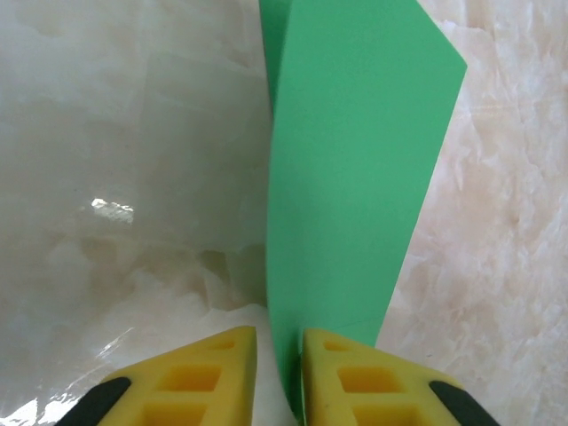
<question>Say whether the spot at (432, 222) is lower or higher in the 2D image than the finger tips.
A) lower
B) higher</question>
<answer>B)</answer>
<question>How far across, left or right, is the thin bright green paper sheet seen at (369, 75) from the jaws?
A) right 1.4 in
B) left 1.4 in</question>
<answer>A)</answer>
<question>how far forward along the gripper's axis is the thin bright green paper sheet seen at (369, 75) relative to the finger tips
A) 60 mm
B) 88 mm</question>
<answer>B)</answer>
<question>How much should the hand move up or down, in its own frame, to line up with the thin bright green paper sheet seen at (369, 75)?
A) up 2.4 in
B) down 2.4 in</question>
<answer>A)</answer>
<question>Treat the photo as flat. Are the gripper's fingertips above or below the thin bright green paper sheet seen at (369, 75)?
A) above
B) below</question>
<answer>B)</answer>
